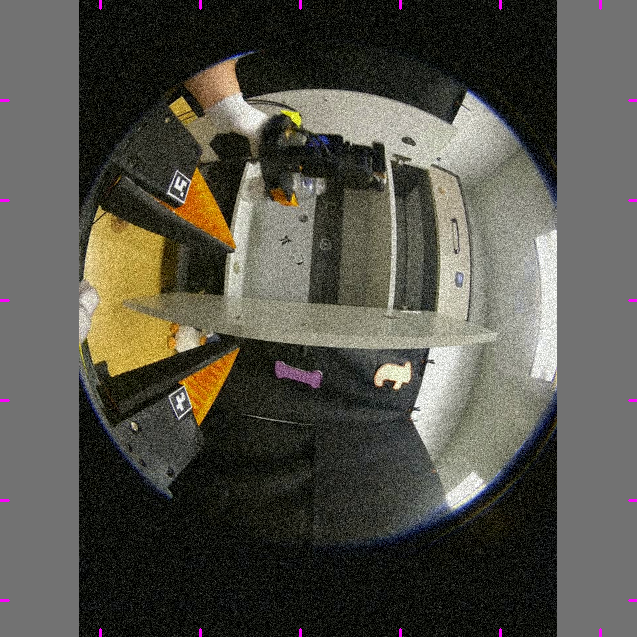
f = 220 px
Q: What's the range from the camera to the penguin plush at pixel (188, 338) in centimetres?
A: 63.7 cm
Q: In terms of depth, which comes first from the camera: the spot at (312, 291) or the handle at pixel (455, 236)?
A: the handle at pixel (455, 236)
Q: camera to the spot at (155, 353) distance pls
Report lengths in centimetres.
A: 52.4 cm
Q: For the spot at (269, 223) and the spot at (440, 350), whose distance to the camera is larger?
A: the spot at (440, 350)
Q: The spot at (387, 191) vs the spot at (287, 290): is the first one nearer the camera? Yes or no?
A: yes
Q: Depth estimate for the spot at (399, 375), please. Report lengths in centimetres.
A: 123.1 cm
